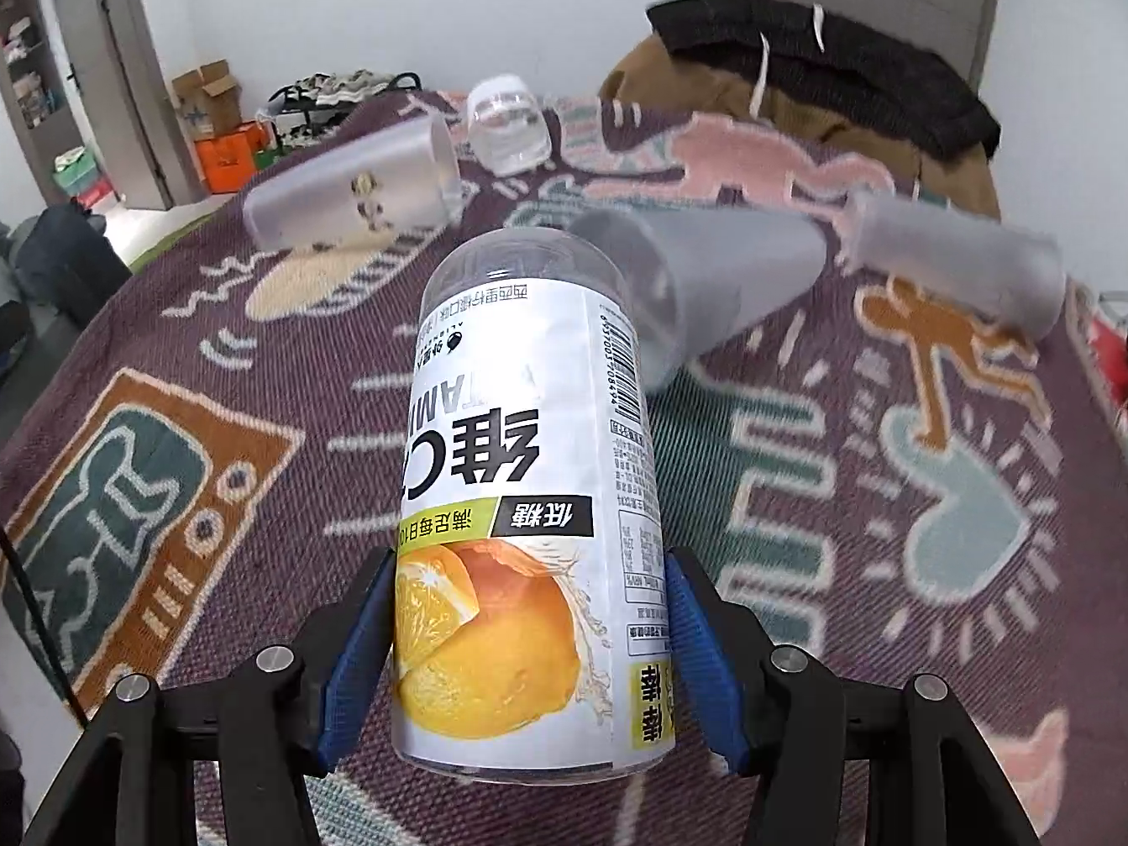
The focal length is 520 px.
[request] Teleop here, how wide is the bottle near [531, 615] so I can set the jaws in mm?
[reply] roughly 53 millimeters
